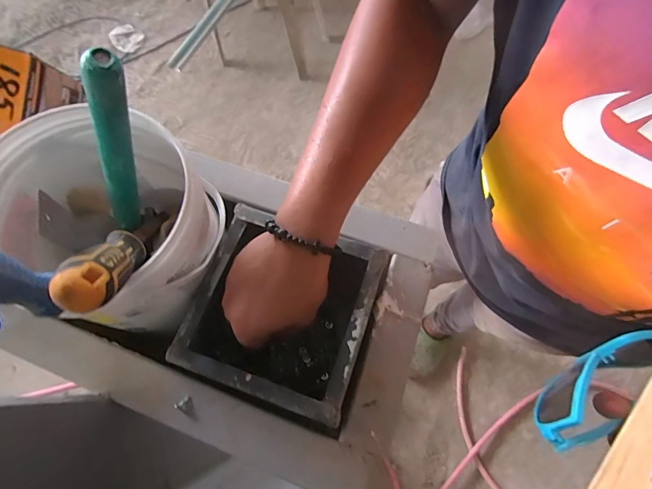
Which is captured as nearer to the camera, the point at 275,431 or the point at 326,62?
the point at 275,431

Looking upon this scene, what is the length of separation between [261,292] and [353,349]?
0.09 metres

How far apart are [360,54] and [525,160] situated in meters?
0.17

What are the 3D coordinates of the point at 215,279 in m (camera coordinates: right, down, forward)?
(-0.104, 0.033, 0.350)

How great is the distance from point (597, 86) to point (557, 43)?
36 mm

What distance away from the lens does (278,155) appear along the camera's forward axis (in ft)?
5.17

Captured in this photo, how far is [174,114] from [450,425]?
1638 mm

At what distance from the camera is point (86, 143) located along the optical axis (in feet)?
1.12

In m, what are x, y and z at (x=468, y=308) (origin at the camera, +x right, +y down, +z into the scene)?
(0.355, 0.160, 0.925)

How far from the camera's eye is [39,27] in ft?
6.06

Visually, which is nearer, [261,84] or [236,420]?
[236,420]

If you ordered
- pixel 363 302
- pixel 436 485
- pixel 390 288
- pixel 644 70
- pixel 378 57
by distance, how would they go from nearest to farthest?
pixel 644 70 < pixel 378 57 < pixel 363 302 < pixel 390 288 < pixel 436 485

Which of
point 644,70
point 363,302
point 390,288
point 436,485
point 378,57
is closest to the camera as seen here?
point 644,70

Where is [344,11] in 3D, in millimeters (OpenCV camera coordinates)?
(88, -1084, 1733)

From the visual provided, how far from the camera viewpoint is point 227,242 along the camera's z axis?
0.37 meters

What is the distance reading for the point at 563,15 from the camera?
0.22m

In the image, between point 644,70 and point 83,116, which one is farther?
point 83,116

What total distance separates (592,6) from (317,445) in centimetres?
36.1

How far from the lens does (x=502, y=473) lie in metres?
1.12

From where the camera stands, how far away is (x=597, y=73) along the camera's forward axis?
220 mm

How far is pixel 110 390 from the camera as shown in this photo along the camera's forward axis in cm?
34.4

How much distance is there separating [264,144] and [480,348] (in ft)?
3.83

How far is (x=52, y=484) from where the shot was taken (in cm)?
40.2
